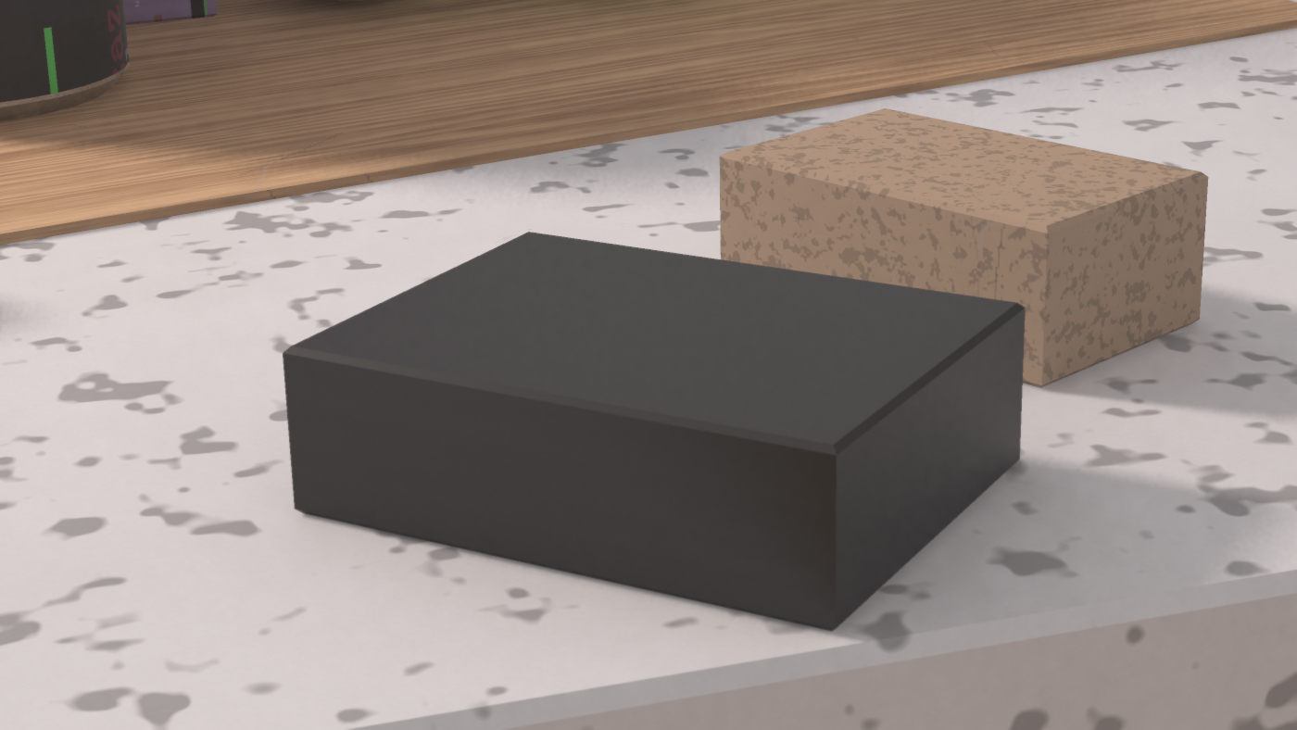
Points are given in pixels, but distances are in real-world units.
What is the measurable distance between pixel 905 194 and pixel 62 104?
8.91 inches

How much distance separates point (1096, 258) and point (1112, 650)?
0.08m

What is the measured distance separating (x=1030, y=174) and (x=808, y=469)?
111mm

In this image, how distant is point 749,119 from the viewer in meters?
0.49

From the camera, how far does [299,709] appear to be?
250 millimetres

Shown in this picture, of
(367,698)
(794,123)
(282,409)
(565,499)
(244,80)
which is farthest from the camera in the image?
(244,80)

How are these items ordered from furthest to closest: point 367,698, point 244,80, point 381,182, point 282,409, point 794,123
point 244,80, point 794,123, point 381,182, point 282,409, point 367,698

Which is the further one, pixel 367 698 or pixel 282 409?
pixel 282 409

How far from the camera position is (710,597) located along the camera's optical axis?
271 mm

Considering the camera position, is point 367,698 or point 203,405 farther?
point 203,405

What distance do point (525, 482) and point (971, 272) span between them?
3.55 inches

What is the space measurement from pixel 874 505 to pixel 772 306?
0.141 feet

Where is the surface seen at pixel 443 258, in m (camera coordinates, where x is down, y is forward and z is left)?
(-0.018, 0.402, 0.035)

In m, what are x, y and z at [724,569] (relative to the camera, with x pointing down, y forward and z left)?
(0.023, 0.268, -0.009)

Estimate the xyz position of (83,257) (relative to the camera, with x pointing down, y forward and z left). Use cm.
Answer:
(-1.9, 40.7, 9.8)

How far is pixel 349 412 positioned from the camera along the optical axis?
0.949 ft

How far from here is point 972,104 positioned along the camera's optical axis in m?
0.50

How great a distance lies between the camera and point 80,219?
42.3 cm

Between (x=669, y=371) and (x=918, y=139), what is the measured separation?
110 millimetres

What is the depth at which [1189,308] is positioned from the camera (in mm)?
359

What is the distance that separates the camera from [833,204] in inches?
14.01

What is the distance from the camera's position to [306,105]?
0.50m

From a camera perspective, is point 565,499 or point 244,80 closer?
point 565,499
